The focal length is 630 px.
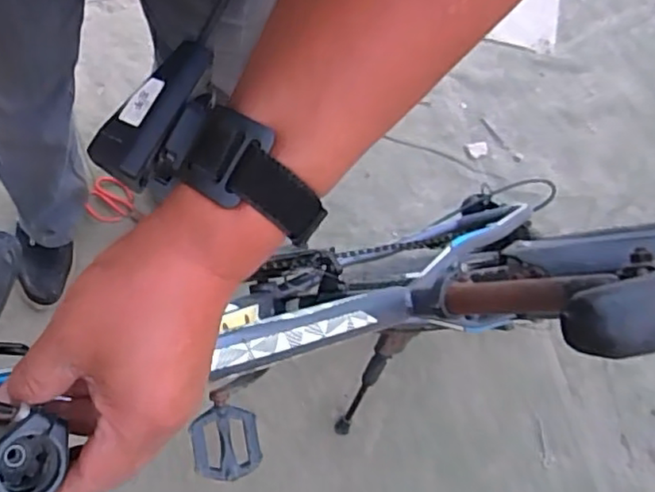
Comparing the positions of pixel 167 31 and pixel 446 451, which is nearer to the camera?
pixel 167 31

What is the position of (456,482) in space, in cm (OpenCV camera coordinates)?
(20.3, 40.5, 112.3)

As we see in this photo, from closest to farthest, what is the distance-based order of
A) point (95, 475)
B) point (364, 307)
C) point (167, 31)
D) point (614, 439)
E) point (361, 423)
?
point (95, 475), point (364, 307), point (167, 31), point (361, 423), point (614, 439)

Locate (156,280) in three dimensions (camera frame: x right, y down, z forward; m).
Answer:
(-0.074, 0.014, 0.256)

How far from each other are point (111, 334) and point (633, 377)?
1.214 metres

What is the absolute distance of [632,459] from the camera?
1.218 metres

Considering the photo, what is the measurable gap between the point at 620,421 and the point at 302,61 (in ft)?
3.863

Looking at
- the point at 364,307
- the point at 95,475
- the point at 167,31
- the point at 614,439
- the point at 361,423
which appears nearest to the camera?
the point at 95,475

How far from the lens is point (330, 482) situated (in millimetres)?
1072

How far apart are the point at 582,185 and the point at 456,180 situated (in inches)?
9.47

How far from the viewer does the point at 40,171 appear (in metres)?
0.787

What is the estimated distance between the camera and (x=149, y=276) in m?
0.256

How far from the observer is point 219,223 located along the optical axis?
0.256 m

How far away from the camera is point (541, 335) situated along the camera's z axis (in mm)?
1260

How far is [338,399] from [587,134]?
753 millimetres

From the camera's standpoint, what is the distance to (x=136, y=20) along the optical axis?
1.192 m

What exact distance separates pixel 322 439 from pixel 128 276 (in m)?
0.887

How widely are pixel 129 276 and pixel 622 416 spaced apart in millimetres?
1187

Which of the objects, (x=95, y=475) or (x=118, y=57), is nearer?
(x=95, y=475)

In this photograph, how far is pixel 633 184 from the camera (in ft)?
4.687

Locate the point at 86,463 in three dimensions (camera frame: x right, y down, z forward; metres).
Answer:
(-0.108, 0.098, 0.259)

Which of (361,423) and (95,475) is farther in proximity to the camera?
(361,423)

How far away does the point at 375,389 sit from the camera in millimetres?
1121
